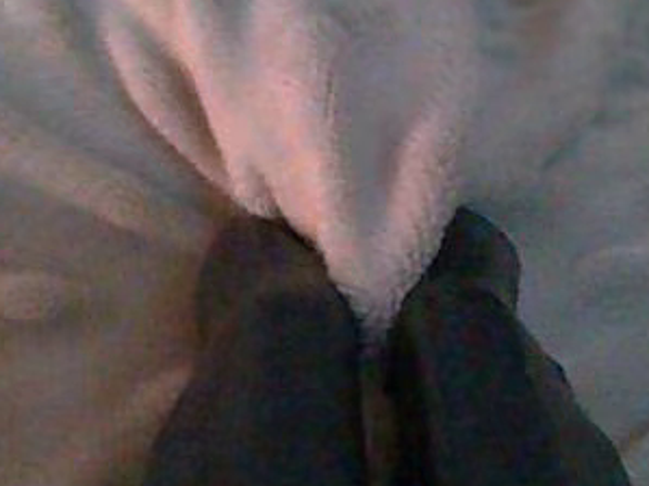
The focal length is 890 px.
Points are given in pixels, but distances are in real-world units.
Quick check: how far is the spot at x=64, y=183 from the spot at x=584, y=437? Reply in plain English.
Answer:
About 63 millimetres apart.
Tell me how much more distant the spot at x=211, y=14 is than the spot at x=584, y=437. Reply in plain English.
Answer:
Close to 32 millimetres.
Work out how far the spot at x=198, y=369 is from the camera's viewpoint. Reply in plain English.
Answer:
Roughly 73 millimetres.
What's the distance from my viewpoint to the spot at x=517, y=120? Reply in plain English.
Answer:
The spot at x=517, y=120 sits about 113 millimetres away.
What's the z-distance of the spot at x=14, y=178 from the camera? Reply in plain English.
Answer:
Around 99 millimetres.
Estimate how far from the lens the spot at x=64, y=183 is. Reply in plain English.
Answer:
99 millimetres.
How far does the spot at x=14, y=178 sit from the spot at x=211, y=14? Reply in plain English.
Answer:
approx 29 millimetres
